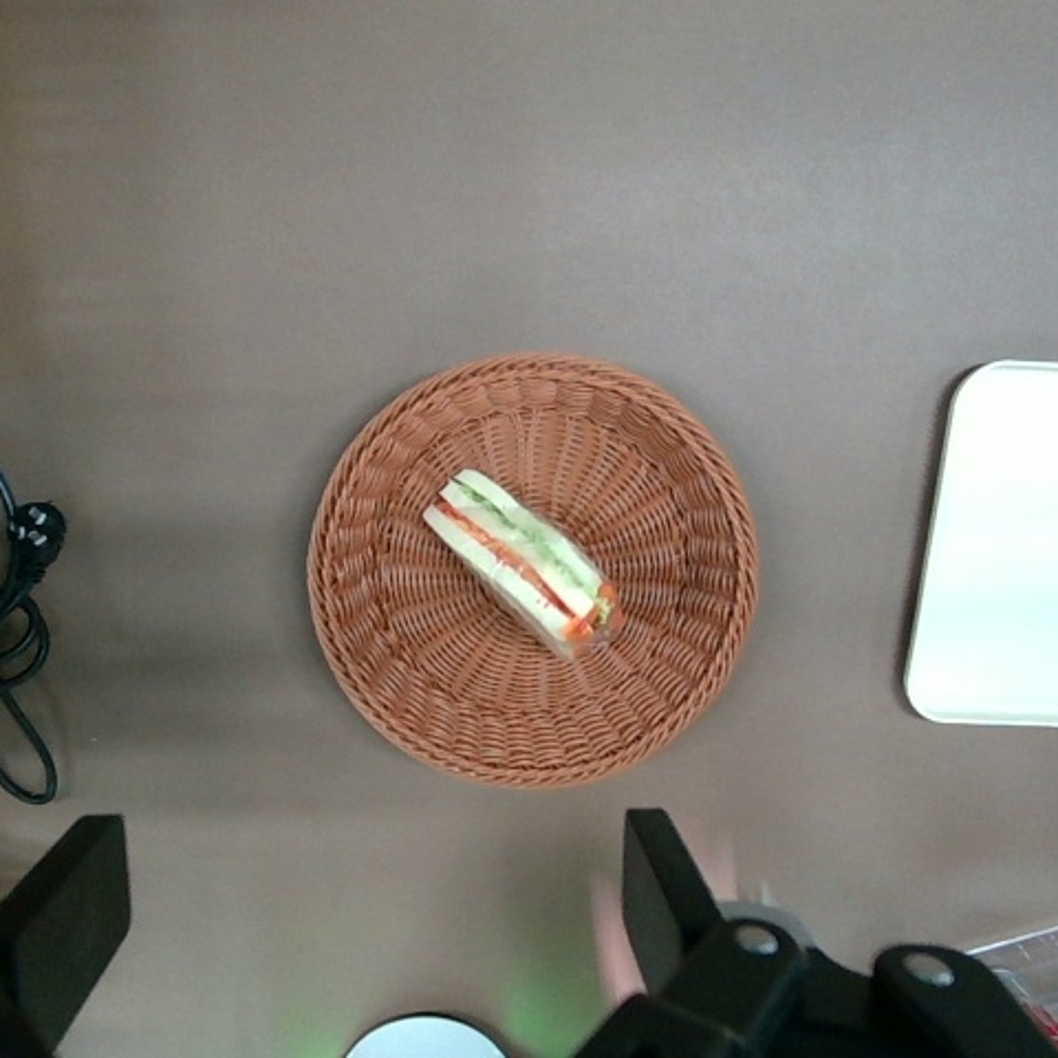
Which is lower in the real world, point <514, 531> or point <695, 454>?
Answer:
It's point <695, 454>.
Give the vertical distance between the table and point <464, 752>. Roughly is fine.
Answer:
Its height is 4 centimeters.
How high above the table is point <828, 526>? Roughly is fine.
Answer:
Its height is 0 centimeters.
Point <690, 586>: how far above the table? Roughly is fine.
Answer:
It's 2 centimeters up.
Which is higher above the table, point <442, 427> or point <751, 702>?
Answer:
It's point <442, 427>.
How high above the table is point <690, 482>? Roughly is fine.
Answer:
It's 3 centimeters up.
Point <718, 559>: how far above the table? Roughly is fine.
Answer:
It's 4 centimeters up.
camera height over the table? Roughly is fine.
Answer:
It's 59 centimeters up.
